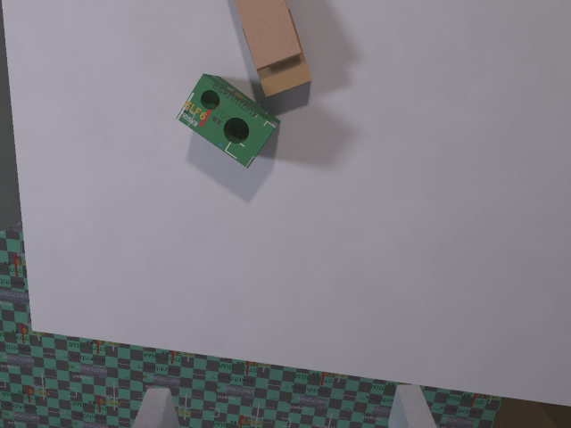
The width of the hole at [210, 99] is 1.6 cm.
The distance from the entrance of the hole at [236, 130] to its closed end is 3.5 cm.
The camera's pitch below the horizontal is 72°.
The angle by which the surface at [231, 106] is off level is 0°.
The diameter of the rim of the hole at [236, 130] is 2.3 cm.
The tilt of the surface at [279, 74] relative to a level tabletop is 0°.
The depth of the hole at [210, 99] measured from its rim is 1.7 cm.
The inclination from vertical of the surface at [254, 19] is 77°.
